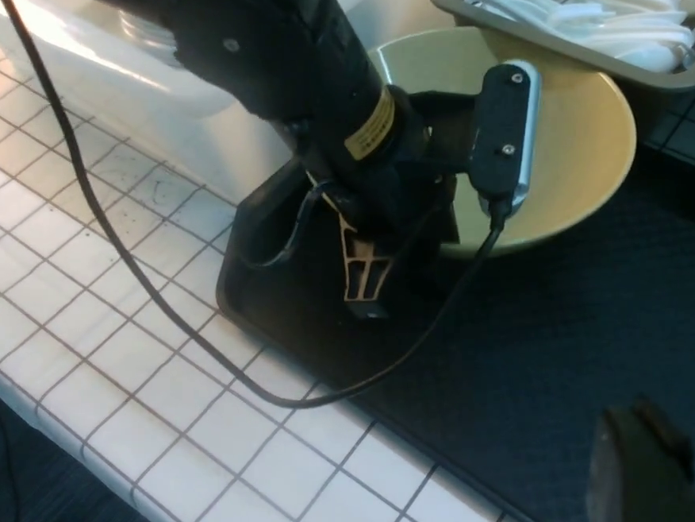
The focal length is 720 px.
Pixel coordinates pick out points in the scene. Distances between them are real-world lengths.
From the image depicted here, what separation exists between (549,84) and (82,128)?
40.7 cm

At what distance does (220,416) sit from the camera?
0.47 metres

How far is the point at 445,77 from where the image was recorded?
53.2 centimetres

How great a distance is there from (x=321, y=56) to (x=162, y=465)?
0.927 ft

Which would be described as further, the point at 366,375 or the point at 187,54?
the point at 366,375

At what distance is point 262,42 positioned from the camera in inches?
11.33

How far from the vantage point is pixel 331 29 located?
0.31 meters

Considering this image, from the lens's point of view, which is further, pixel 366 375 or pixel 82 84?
pixel 82 84

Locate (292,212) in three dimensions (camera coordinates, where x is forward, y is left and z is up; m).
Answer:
(0.544, 0.041, 0.036)

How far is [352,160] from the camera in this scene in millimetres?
350

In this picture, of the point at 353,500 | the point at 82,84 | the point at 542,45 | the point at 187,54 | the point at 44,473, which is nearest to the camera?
the point at 187,54

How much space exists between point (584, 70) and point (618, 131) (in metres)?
0.06

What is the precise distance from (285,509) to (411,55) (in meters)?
0.33

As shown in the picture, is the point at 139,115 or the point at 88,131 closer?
the point at 139,115

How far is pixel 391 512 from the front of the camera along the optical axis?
422 mm

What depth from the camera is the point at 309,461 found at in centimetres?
44.8

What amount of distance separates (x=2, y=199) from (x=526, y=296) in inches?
16.97

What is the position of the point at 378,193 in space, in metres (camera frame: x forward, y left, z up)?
(0.369, -0.016, 0.035)

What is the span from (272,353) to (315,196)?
16.0 cm

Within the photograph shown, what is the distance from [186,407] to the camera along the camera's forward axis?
1.582 ft

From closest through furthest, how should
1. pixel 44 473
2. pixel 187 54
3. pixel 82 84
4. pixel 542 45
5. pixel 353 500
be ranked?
pixel 187 54
pixel 353 500
pixel 542 45
pixel 82 84
pixel 44 473

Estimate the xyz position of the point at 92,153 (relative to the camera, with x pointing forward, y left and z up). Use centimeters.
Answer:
(64.1, 21.6, 9.1)

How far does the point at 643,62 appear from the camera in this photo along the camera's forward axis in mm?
504
